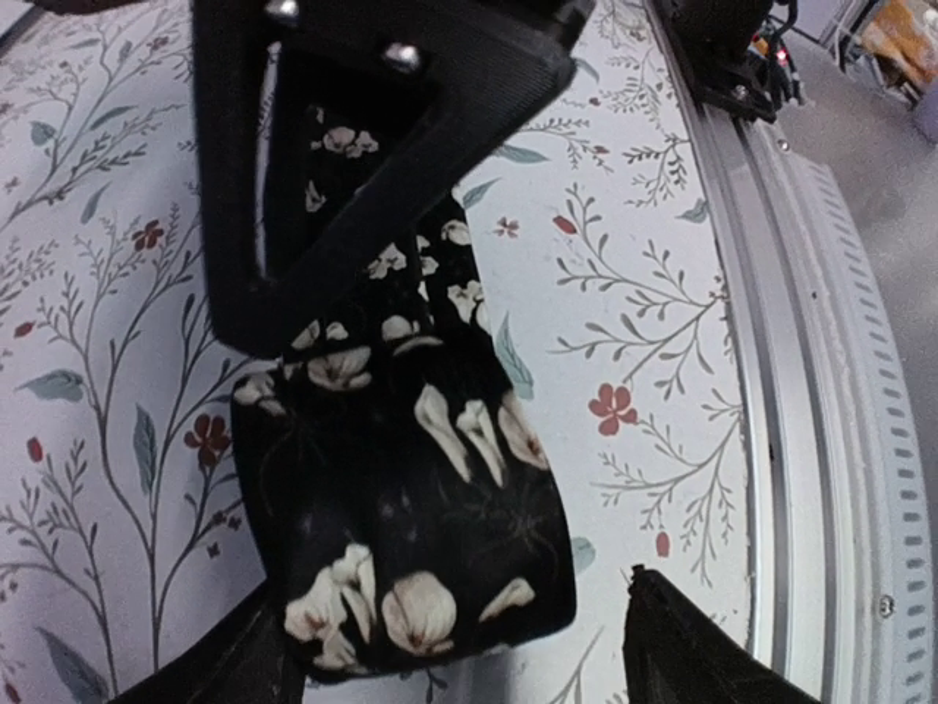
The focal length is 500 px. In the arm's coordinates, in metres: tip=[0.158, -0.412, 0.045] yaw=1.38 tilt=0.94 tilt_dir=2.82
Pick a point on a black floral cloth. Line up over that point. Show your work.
Black floral cloth: pixel (408, 524)
Spot straight below the gripper: (466, 598)
Offset right in the image: about -0.013 m
Offset up in the image: about 0.014 m
Image right, in the arm's axes = (cos(yaw), sin(yaw)) = (cos(1.38), sin(1.38)) = (0.190, 0.982)
Image up, in the arm's axes = (-sin(yaw), cos(yaw)) = (-0.982, 0.190)
Move = offset right * image right + offset up * image up = -0.013 * (0.190, 0.982) + 0.014 * (-0.982, 0.190) = (-0.016, -0.010) m
New position = tip + move = (0.158, -0.412) + (-0.016, -0.010) = (0.142, -0.422) m
Length of the move = sqrt((-0.016)^2 + (-0.010)^2) = 0.019 m
Already lined up (within 0.02 m)? 0.019 < 0.02, so yes
